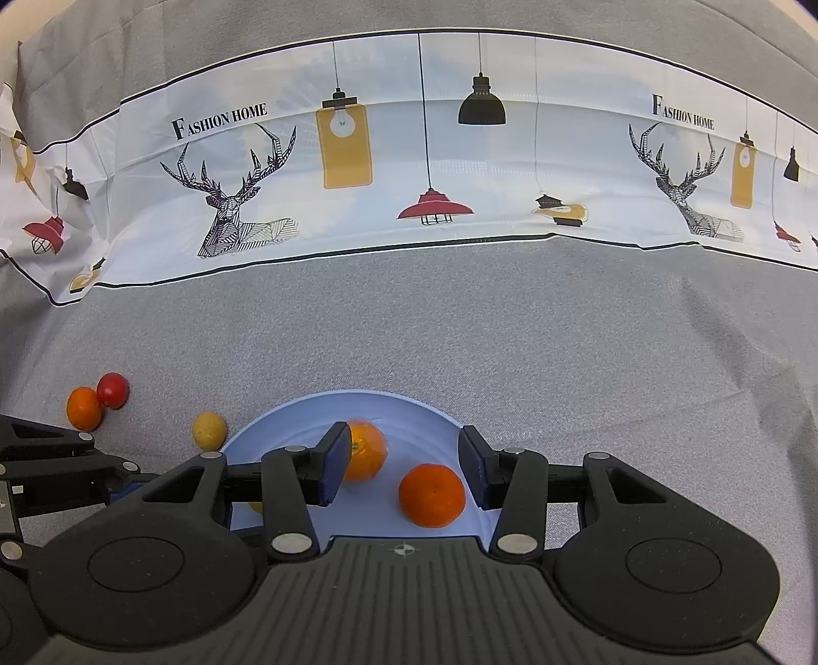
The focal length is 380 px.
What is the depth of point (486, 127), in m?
0.396
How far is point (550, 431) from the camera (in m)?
0.241
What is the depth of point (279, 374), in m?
0.284
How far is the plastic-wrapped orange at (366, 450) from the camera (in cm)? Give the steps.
Actual size ≈ 3.4 cm
Edges: (364, 480), (368, 422)
Apparent size = √((368 − 364)² + (480 − 422)²) = 58 px
Distance from the camera = focal length × actual size / apparent size = 380 × 3.4 / 58 = 22.3 cm
